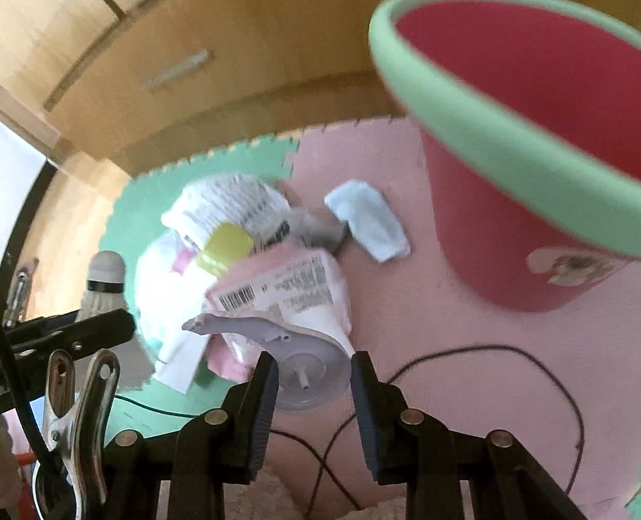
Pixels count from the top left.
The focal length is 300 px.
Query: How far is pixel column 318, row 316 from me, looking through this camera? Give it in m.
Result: 0.303
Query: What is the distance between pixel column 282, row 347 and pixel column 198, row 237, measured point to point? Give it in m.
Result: 0.275
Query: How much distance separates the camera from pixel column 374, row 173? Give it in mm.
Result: 405
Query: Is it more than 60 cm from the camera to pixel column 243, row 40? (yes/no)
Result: No
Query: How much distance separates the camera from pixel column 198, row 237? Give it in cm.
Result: 35.1
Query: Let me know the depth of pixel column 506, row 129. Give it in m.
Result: 0.079
